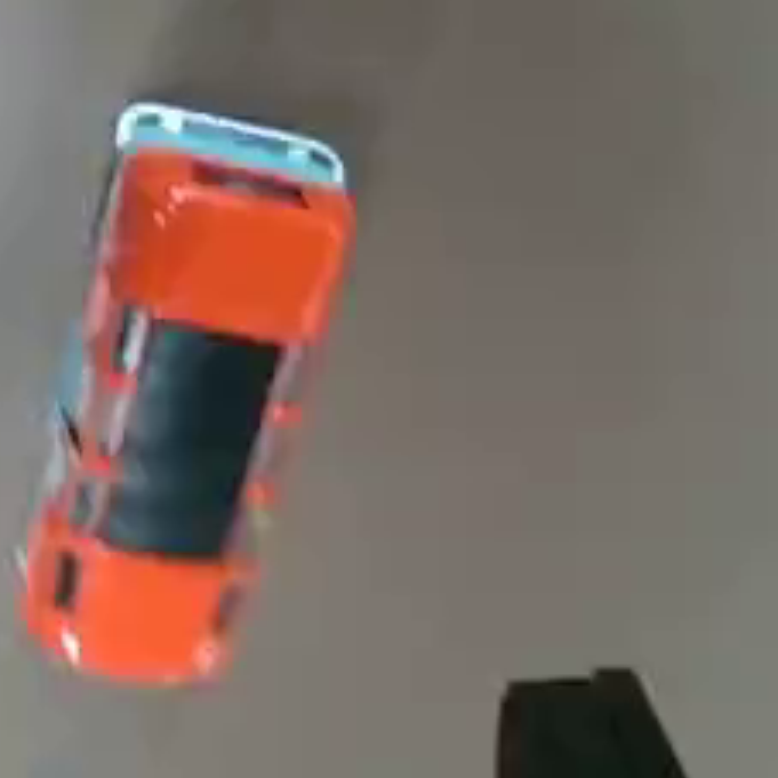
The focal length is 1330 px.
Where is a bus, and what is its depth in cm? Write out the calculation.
Location: (186, 395)
Endpoints: (129, 679), (246, 123)
Size in pixels = √((246 − 129)² + (679 − 123)²) = 568 px
True size ≈ 12.2 cm
Distance = focal length × true size ÷ size in pixels = 1330 × 12.2 ÷ 568 = 28.6 cm
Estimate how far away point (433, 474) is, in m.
0.335
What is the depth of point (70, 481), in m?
0.275
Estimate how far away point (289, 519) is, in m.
0.333
